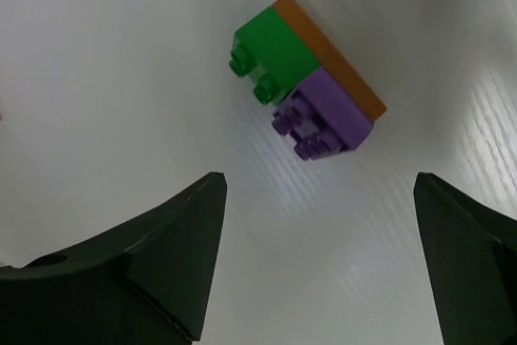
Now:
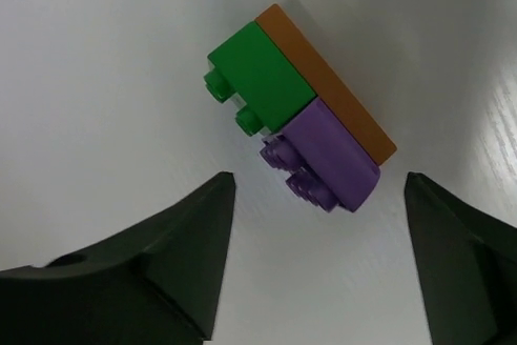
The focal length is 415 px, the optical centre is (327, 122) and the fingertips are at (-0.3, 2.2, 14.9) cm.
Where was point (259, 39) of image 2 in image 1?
[275, 19]
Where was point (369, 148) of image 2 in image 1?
[364, 108]
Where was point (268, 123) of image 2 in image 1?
[284, 85]
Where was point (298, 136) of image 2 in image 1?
[310, 90]
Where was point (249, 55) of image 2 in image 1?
[268, 31]
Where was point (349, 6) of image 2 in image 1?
[347, 3]
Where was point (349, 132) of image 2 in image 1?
[348, 93]
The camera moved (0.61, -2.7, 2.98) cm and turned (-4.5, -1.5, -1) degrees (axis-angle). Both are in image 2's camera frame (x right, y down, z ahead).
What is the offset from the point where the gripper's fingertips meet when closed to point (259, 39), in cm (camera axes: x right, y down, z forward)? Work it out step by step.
In image 1: (275, 19)
Lens distortion: small
With the camera's turn undone = (275, 19) rotated by (4.5, 1.5, 1) degrees = (287, -17)
Disparity in y = -17 - 39 = -56 px
Pixels from centre = -17 - 122 = -139 px
Depth = (focal length × move down - pixels from centre × move ahead) / disparity = (415 × (-2.7) - (-139) × 2.98) / (-56) = (-1120.5 - (-414.22)) / (-56) = -706.28 / (-56) = 12.6 cm
Right of the camera = (x - centre x) × depth / focal length = (259 - 327) × 12.6 / 415 = -2.1 cm
Down from the camera = (y - centre y) × depth / focal length = (39 - 122) × 12.6 / 415 = -2.5 cm
Offset = (right, down, depth) - fingertips = (-2.1, -2.5, 12.6) - (-0.3, 2.2, 14.9) = (-1.8, -4.7, -2.3) cm
If I closed now, would that point be between the fingertips? no
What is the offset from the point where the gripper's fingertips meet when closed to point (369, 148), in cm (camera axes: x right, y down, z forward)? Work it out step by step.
In image 1: (364, 108)
Lens distortion: small
With the camera's turn undone = (364, 108) rotated by (4.5, 1.5, 1) degrees = (376, 76)
Disparity in y = 76 - 148 = -72 px
Pixels from centre = 76 - 122 = -46 px
Depth = (focal length × move down - pixels from centre × move ahead) / disparity = (415 × (-2.7) - (-46) × 2.98) / (-72) = (-1120.5 - (-137.08)) / (-72) = -983.42 / (-72) = 13.7 cm
Right of the camera = (x - centre x) × depth / focal length = (369 - 327) × 13.7 / 415 = 1.4 cm
Down from the camera = (y - centre y) × depth / focal length = (148 - 122) × 13.7 / 415 = 0.9 cm
Offset = (right, down, depth) - fingertips = (1.4, 0.9, 13.7) - (-0.3, 2.2, 14.9) = (1.7, -1.3, -1.2) cm
If I closed now, would that point be between the fingertips? maybe
